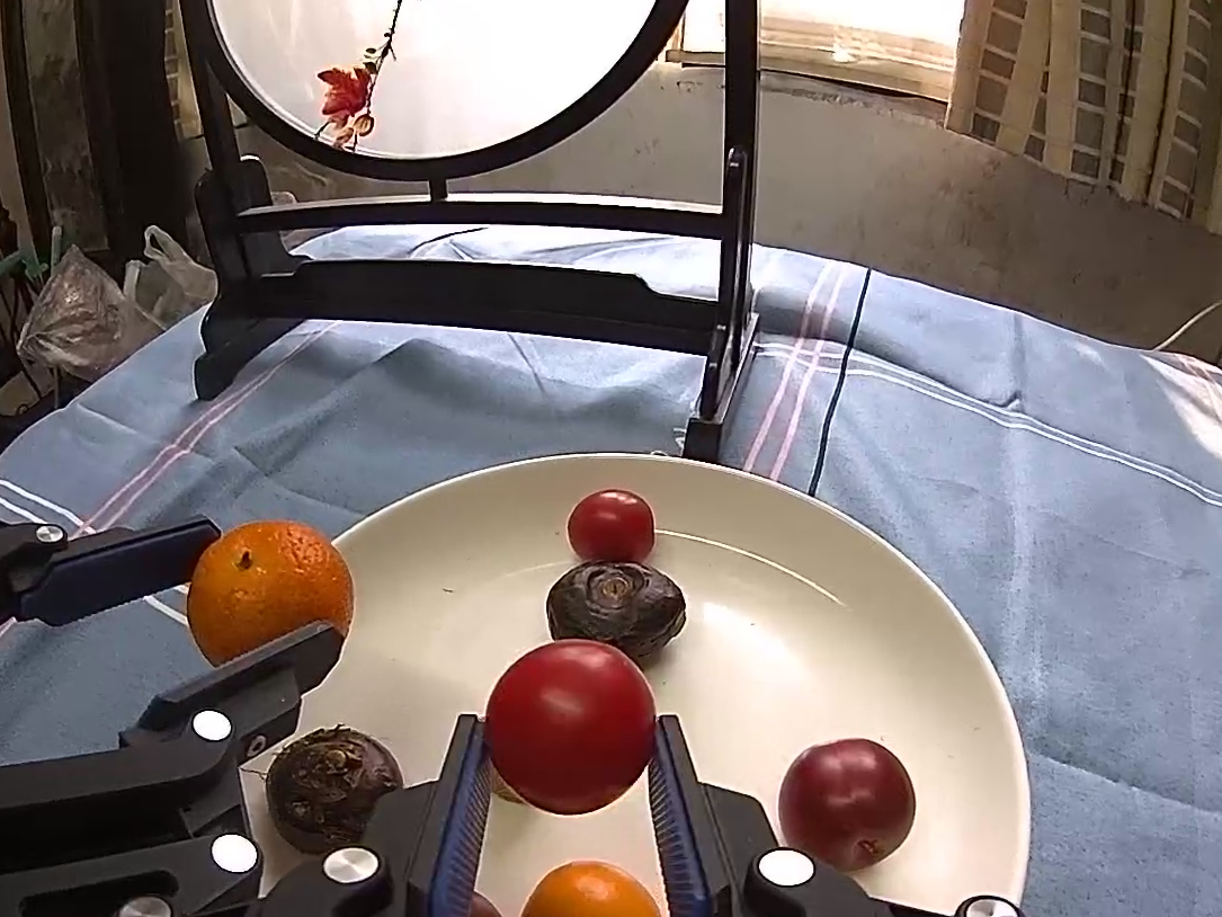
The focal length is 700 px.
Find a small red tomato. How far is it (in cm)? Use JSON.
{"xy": [612, 524], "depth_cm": 25.3}
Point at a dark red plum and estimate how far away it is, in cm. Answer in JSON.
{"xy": [848, 803], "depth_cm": 16.6}
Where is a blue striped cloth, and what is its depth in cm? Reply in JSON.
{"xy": [1130, 584], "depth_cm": 25.5}
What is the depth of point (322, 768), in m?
0.189
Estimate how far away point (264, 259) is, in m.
0.435
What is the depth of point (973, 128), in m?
0.592
